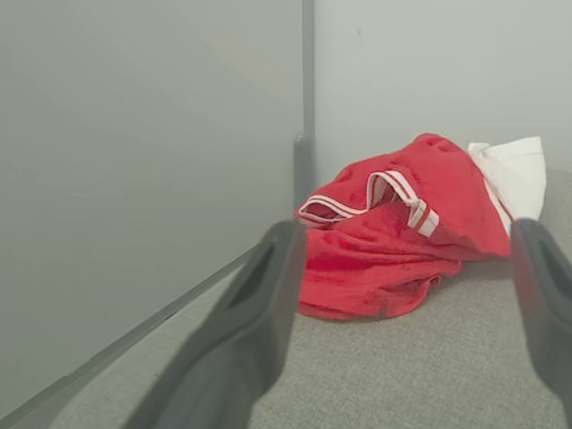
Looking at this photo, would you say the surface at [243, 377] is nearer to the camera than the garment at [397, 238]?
yes

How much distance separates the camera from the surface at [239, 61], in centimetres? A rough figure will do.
about 81 centimetres

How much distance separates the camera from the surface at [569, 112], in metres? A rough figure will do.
about 0.65 metres

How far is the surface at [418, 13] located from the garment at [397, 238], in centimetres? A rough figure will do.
about 54 centimetres

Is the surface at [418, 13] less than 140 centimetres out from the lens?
yes

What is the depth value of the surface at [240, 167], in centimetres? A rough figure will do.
about 89 centimetres

